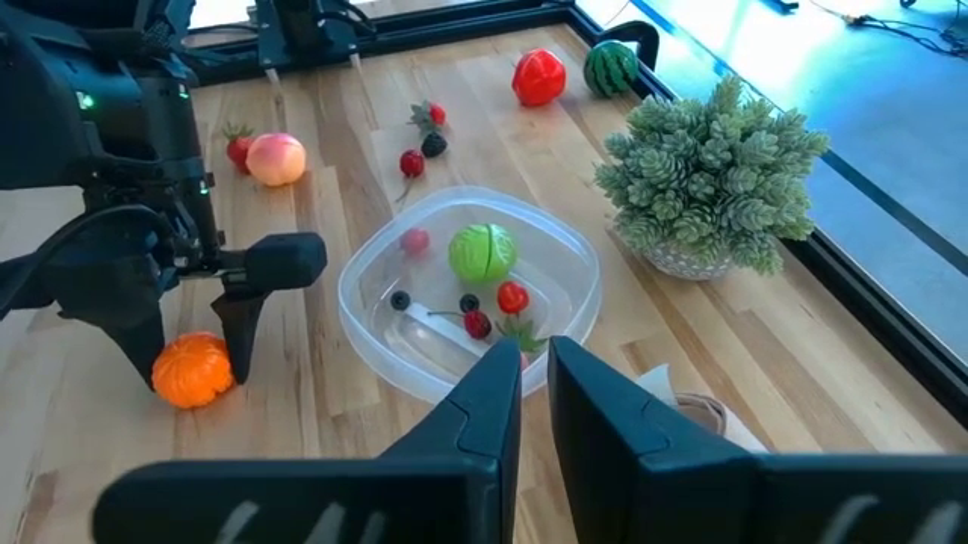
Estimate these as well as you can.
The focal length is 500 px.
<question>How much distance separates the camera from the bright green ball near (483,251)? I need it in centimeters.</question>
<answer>about 38.3 centimeters</answer>
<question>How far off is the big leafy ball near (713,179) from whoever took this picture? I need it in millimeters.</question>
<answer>about 347 millimeters</answer>
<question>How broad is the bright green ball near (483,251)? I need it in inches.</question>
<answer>about 2.2 inches</answer>
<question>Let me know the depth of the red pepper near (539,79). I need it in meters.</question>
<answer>about 0.562 meters</answer>
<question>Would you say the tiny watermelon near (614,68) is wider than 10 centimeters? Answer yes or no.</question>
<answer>no</answer>
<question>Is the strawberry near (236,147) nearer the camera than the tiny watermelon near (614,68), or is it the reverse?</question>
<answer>the strawberry</answer>
